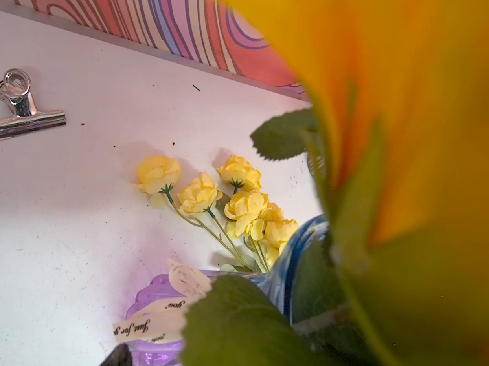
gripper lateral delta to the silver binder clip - left by 19 cm
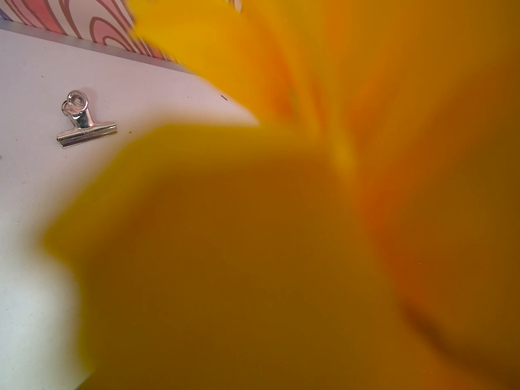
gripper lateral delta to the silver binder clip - left by 19 cm
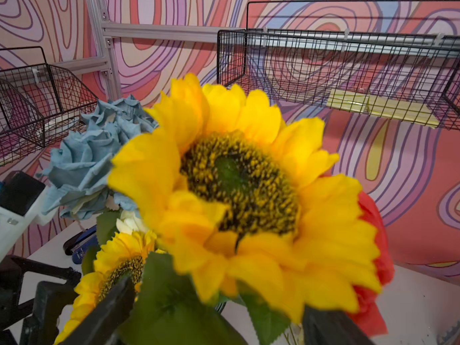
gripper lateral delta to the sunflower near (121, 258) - left by 9 cm
